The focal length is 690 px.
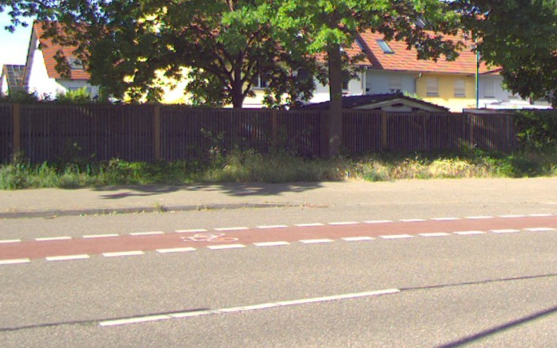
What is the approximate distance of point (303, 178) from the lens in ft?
60.9

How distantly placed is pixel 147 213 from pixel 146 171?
6277mm

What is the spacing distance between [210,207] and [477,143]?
14.5 meters

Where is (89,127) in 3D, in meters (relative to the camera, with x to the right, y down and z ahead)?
(-5.45, -1.30, 19.91)

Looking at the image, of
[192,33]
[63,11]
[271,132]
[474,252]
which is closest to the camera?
[474,252]

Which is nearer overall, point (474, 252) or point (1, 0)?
point (474, 252)

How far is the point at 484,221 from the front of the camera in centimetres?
1181

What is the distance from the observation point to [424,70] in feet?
164

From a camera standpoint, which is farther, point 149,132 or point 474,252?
point 149,132

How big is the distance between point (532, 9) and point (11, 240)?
55.1ft

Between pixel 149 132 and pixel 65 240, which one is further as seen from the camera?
pixel 149 132

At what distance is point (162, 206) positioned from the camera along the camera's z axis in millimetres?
13896

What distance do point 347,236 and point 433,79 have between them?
42515 millimetres

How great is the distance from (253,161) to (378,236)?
9.93 meters

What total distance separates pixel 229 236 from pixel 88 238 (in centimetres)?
195

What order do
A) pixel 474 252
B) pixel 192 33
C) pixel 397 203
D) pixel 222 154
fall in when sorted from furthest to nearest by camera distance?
1. pixel 192 33
2. pixel 222 154
3. pixel 397 203
4. pixel 474 252

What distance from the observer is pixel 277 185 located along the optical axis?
17.1 m

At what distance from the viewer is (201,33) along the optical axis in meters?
27.6

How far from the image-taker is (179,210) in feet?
43.3

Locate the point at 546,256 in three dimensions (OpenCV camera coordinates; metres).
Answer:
(3.25, 0.95, 8.38)

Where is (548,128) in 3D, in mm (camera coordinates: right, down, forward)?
(10546, -1726, 26669)

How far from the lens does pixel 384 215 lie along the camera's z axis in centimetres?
1234

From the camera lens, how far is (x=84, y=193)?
14.8m
